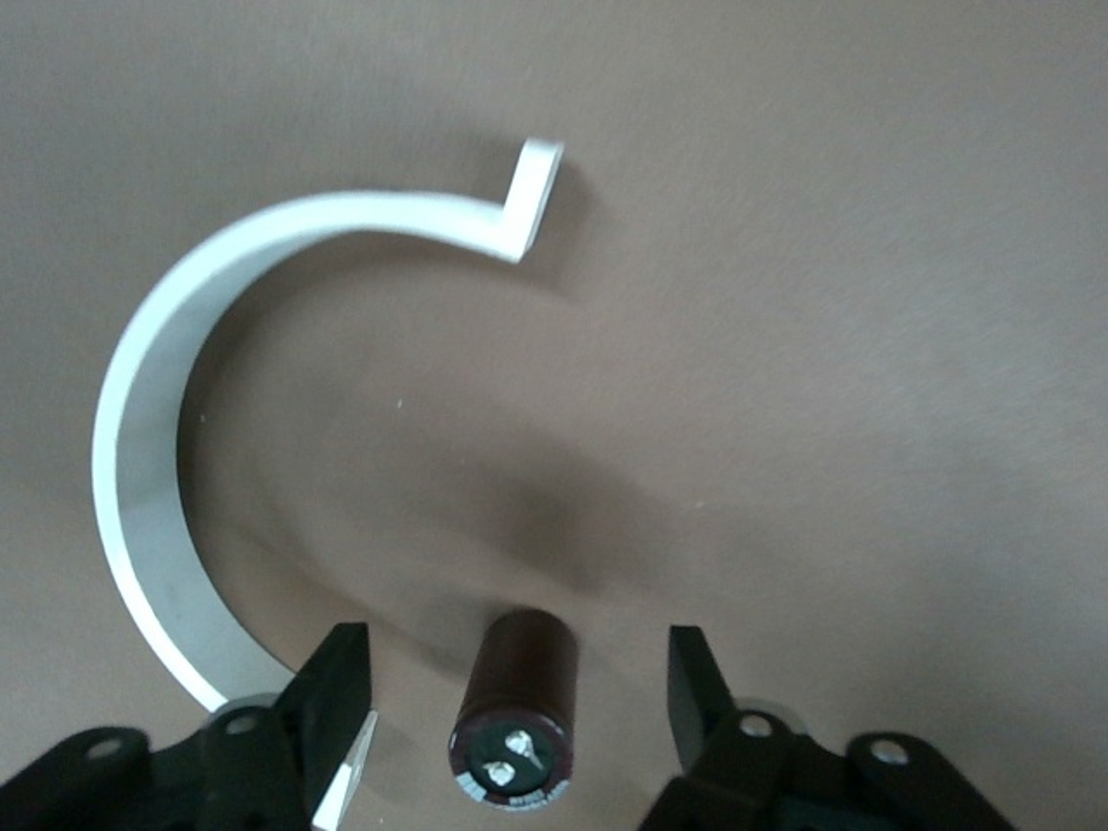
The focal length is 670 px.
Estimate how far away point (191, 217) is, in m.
0.173
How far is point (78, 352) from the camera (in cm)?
18.4
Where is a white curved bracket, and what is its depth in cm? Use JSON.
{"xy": [148, 450], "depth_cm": 17.7}
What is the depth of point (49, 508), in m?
0.197
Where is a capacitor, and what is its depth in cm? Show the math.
Location: (515, 707)
Edge pixels: (461, 706), (573, 711)
Span in the image = √((573 - 461)² + (711 - 706)²) = 112 px
Physical span ≈ 2.7 cm
Depth = focal length × physical span / span in the image = 670 × 2.7 / 112 = 16.2 cm
